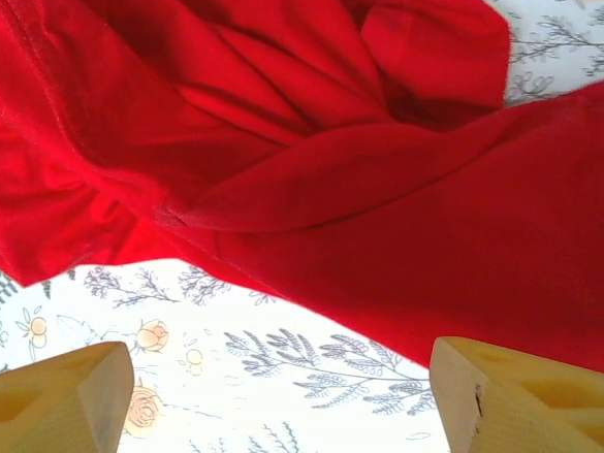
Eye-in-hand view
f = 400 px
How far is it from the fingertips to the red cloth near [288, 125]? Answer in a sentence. The Euclidean distance from the gripper fingertips to the red cloth is 11.5cm.
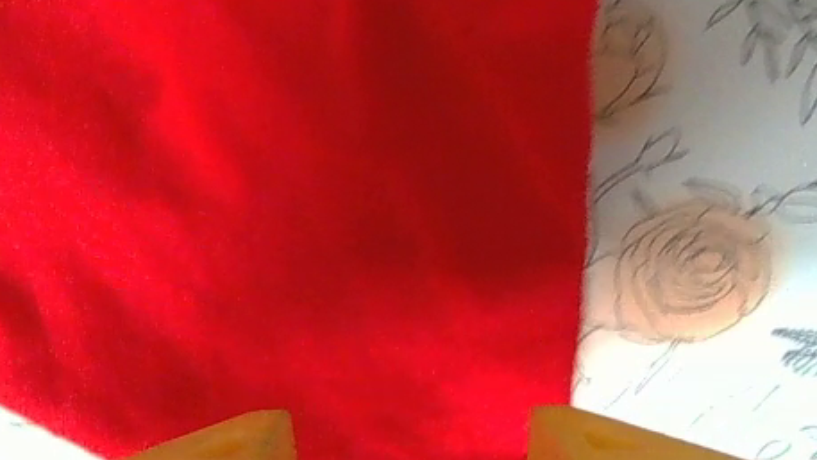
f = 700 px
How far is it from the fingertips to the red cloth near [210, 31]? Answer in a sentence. The Euclidean distance from the gripper fingertips to the red cloth is 7.0cm.
